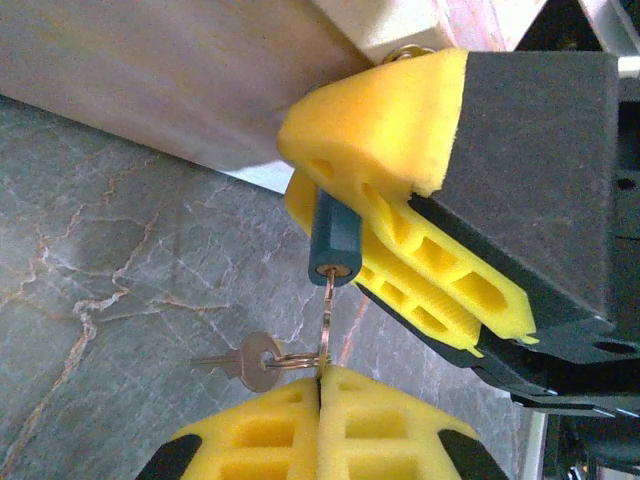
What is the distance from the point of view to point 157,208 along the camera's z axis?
12.1 centimetres

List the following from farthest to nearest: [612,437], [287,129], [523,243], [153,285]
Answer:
[612,437] → [153,285] → [287,129] → [523,243]

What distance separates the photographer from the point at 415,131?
0.226ft

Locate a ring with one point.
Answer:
(295, 361)

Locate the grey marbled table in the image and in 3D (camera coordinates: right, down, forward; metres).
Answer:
[111,251], at (-0.056, 0.003, 0.107)

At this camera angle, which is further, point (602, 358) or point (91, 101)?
point (91, 101)

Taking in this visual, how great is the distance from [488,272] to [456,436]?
27 mm

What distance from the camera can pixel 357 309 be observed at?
18.9cm

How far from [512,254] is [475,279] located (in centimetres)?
1.3

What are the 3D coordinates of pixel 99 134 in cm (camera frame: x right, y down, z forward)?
(-6.2, -3.1, 11.3)

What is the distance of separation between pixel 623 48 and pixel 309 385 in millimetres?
125

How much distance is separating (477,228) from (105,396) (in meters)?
0.094

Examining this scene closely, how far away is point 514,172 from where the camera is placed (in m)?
0.067

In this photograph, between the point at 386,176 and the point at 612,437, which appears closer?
the point at 386,176

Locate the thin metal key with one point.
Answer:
[327, 315]

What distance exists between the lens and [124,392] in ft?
0.328

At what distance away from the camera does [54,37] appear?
7.6cm

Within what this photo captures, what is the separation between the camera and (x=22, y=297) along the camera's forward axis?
0.089 m

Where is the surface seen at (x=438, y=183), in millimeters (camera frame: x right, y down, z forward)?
(21, -10, 65)

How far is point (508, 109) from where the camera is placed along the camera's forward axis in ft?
0.231
